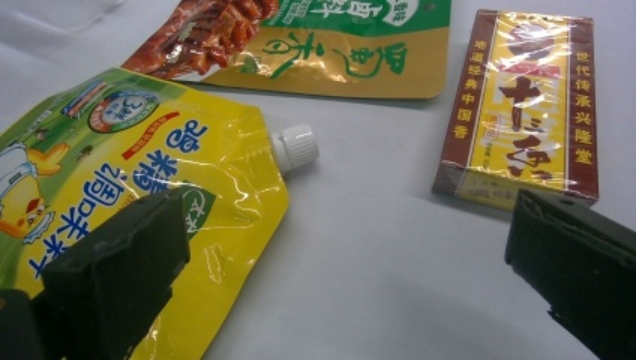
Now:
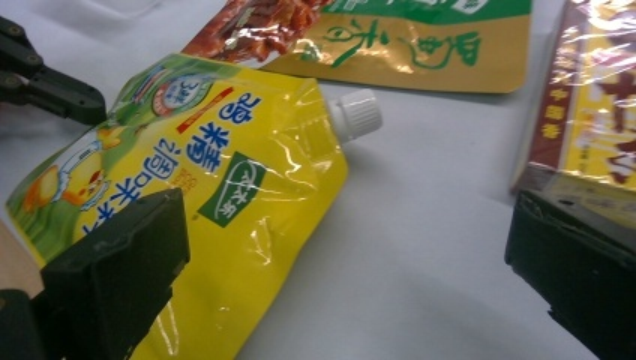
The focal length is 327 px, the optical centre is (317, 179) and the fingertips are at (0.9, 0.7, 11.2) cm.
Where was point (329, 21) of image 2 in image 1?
[268, 35]
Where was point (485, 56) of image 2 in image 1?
[410, 65]
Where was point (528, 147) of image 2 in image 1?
[442, 148]
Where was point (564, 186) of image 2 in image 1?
[473, 181]
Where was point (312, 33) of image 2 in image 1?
[252, 46]
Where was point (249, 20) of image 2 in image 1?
[191, 34]
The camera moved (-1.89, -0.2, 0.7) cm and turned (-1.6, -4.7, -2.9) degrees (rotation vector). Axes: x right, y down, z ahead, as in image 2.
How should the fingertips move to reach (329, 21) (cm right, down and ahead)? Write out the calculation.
Match in image 1: (268, 35)
Lens distortion: small
Corrected for the turn = (268, 35) rotated by (1.6, 4.7, 2.9) degrees = (302, 24)
Shift in x = 302 - 329 = -27 px
Pixels from centre = 302 - 317 = -15 px
Depth = (focal length × move right - pixels from centre × move ahead) / shift = (327 × (-1.89) - (-15) × 0.7) / (-27) = (-618.03 - (-10.5)) / (-27) = -607.53 / (-27) = 22.5 cm
Right of the camera = (x - centre x) × depth / focal length = (329 - 317) × 22.5 / 327 = 0.8 cm
Down from the camera = (y - centre y) × depth / focal length = (21 - 179) × 22.5 / 327 = -10.9 cm
From the fingertips = (right, down, depth) - fingertips = (0.8, -10.9, 22.5) - (0.9, 0.7, 11.2) = (-0.1, -11.6, 11.3) cm
If I closed now, would that point be between the fingertips? no
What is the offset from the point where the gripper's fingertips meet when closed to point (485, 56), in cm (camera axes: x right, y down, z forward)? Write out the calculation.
Match in image 1: (410, 65)
Lens distortion: small
Corrected for the turn = (410, 65) rotated by (1.6, 4.7, 2.9) degrees = (447, 57)
Shift in x = 447 - 485 = -38 px
Pixels from centre = 447 - 317 = 130 px
Depth = (focal length × move right - pixels from centre × move ahead) / shift = (327 × (-1.89) - 130 × 0.7) / (-38) = (-618.03 - 91) / (-38) = -709.03 / (-38) = 18.7 cm
Right of the camera = (x - centre x) × depth / focal length = (485 - 317) × 18.7 / 327 = 9.6 cm
Down from the camera = (y - centre y) × depth / focal length = (56 - 179) × 18.7 / 327 = -7.0 cm
From the fingertips = (right, down, depth) - fingertips = (9.6, -7.0, 18.7) - (0.9, 0.7, 11.2) = (8.7, -7.7, 7.5) cm
If I closed now, would that point be between the fingertips? no
